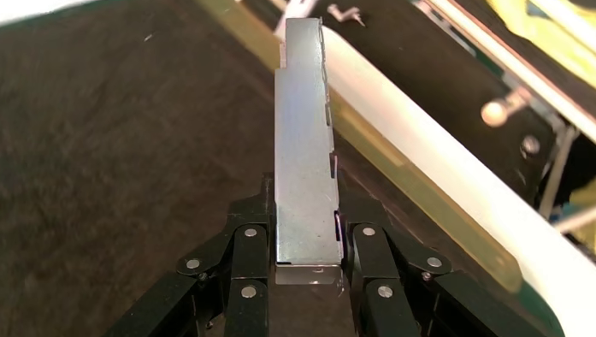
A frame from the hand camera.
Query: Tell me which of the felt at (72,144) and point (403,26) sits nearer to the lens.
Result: The felt at (72,144), it seems.
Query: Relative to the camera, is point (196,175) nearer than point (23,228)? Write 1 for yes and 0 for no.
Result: 0
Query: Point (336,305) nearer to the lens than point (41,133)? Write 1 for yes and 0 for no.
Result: 0
